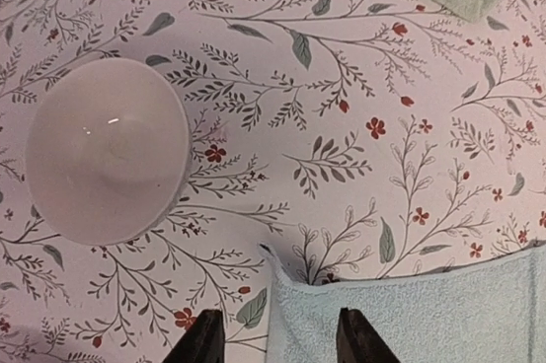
Q: Can you tell if your hand is to the left of the towel at [507, 326]?
A: Yep.
Q: Which horizontal direction in the frame leads the white bowl at [109, 153] to the towel at [507, 326]?
A: Right.
Q: Does moving the gripper forward 49 millimetres result in the fingertips stopping short of the towel at [507, 326]?
A: Yep.
